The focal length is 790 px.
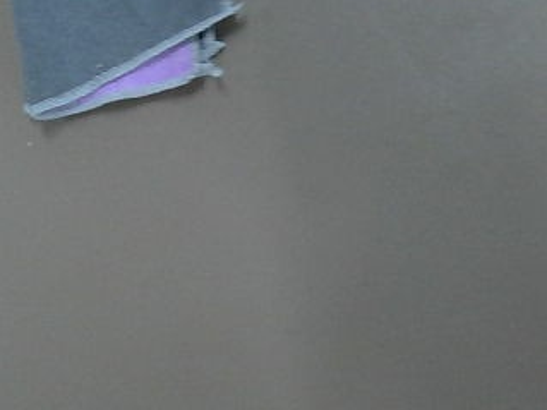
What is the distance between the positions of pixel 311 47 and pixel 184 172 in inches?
3.65

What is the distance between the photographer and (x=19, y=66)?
0.463 metres

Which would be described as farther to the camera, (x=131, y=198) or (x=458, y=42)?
(x=131, y=198)

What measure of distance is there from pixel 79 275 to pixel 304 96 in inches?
6.42

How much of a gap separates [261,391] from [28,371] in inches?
5.74

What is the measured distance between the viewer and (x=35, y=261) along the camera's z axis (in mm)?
455

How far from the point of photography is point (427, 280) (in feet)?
1.241

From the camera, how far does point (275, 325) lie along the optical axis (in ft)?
1.314

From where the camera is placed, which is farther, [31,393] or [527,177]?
[31,393]

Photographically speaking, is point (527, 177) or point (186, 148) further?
point (186, 148)

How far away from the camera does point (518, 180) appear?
0.366 m

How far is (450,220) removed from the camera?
37.6 centimetres

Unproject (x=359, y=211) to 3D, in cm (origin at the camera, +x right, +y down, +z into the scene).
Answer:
(4.2, 0.3, 39.0)

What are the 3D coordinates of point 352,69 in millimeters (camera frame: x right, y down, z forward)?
(39, -67, 395)

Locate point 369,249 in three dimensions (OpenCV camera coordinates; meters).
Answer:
(0.047, 0.022, 0.387)

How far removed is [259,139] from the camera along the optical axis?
1.340 ft

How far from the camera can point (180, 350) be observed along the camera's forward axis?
423mm

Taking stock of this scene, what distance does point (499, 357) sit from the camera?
366mm

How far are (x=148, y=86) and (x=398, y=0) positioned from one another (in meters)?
0.138

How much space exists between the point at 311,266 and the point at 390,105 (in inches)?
3.45

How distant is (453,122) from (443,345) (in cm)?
10.5
